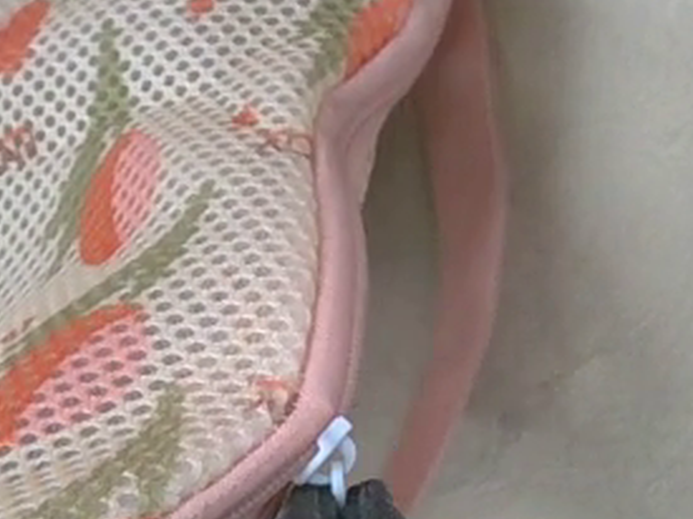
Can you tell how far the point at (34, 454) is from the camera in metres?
0.145m
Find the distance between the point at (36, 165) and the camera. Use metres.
0.204m
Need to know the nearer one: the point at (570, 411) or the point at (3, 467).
the point at (3, 467)
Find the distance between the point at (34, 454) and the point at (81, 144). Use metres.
0.070m
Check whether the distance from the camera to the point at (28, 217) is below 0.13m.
no
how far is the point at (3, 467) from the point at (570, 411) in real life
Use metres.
0.121m
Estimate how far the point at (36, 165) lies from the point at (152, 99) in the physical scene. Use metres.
0.027m
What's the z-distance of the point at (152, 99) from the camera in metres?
0.194m
